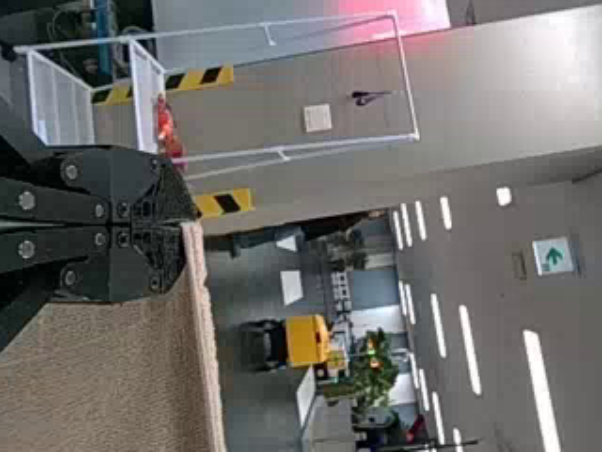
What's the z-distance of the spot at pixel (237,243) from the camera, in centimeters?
about 438.4 cm
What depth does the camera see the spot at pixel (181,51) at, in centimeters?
about 207.3 cm
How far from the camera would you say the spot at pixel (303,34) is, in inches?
about 75.4 in
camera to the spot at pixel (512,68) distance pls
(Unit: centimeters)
about 178.2 cm
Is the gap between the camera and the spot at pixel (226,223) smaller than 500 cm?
yes
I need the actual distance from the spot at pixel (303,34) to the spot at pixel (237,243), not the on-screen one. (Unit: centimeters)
about 278.2 cm
